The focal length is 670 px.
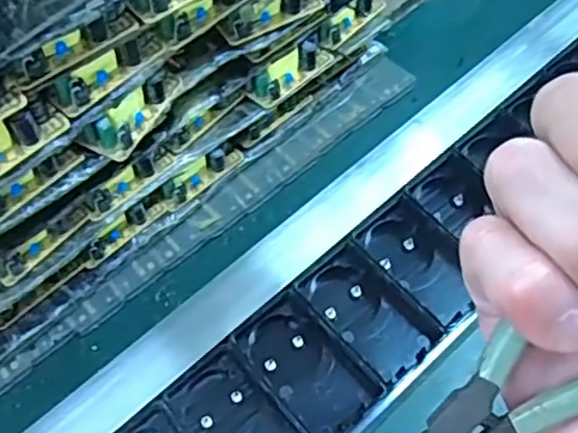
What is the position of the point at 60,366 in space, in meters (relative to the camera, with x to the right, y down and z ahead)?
(-0.139, 0.092, 0.396)

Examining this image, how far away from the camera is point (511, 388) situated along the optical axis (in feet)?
0.630

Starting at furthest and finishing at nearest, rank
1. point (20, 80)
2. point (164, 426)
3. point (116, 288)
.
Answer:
point (116, 288) > point (164, 426) > point (20, 80)

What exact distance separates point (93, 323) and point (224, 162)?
136 millimetres

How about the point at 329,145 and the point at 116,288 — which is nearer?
the point at 116,288

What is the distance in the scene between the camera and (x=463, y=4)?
0.567 meters

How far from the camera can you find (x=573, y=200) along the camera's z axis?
0.166 m

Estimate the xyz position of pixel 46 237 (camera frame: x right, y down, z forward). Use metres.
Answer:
(-0.142, 0.012, 0.381)

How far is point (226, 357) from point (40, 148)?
5.36 inches

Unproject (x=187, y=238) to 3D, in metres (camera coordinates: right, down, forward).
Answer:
(-0.067, 0.015, 0.434)

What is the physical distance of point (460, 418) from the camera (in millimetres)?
179

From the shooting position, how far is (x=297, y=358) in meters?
0.344

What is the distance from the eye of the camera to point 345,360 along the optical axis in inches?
13.17

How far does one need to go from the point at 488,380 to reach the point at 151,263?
282 millimetres

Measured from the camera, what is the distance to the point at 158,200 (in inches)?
17.06

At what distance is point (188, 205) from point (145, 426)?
160 millimetres

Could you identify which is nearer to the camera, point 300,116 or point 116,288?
point 116,288

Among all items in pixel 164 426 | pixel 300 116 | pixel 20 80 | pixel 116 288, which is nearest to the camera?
pixel 20 80

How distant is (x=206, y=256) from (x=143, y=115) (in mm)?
116

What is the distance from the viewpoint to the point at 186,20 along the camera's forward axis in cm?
34.6

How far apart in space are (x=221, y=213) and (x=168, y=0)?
16.3 centimetres

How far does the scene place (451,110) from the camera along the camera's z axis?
16.27 inches

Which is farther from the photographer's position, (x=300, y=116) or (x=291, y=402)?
(x=300, y=116)
